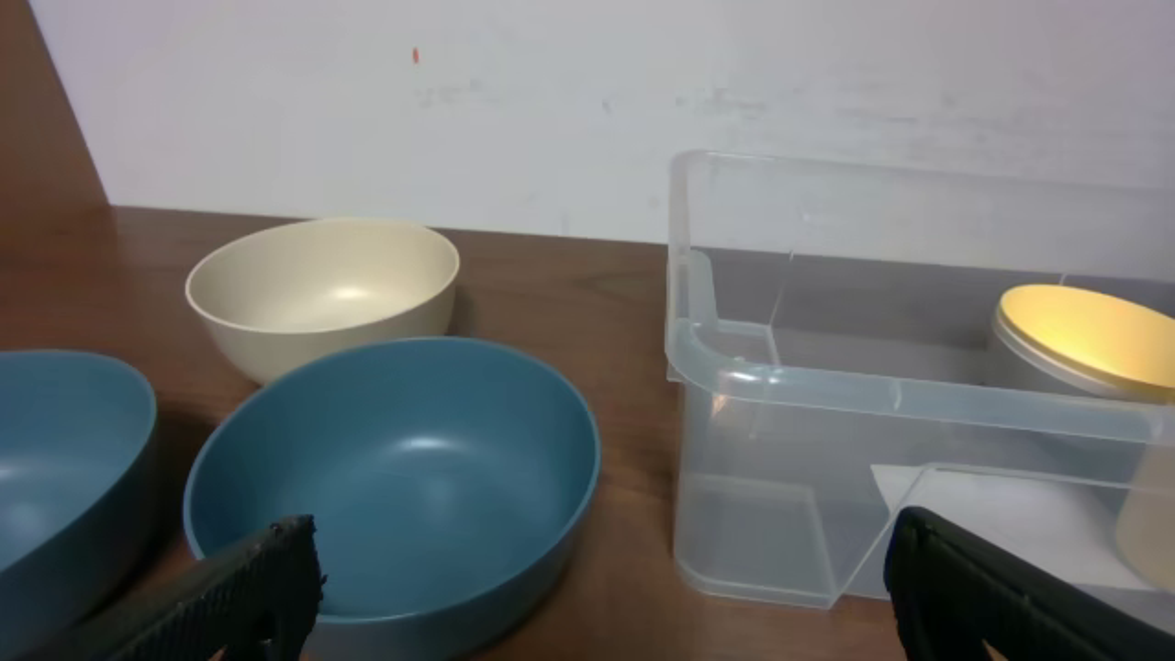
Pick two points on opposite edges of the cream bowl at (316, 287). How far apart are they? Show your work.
Real size ≈ 16.0 cm
Edges: (205, 323), (456, 252)
Size in pixels = √((456 - 205)² + (323 - 252)²) = 261 px
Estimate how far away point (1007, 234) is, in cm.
40.8
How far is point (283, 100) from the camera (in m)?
0.567
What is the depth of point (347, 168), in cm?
59.9
